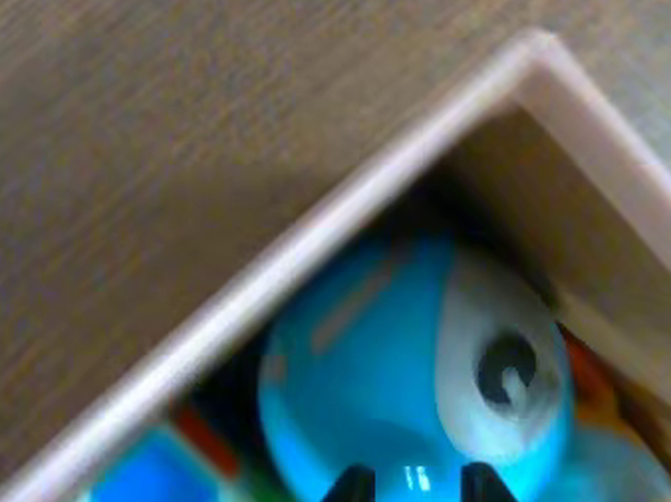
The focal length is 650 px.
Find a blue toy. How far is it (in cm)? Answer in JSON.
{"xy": [415, 385], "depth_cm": 9.4}
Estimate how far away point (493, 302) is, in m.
0.10
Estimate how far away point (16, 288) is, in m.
0.15
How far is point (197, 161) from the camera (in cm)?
16.1
